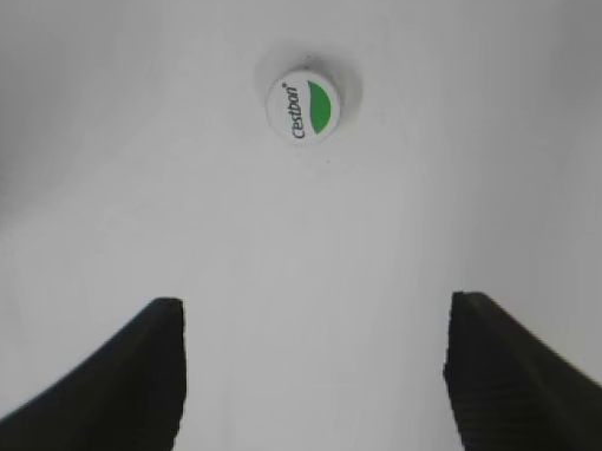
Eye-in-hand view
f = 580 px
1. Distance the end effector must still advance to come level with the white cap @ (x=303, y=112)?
131mm.
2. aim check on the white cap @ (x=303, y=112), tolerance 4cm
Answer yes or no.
Yes.
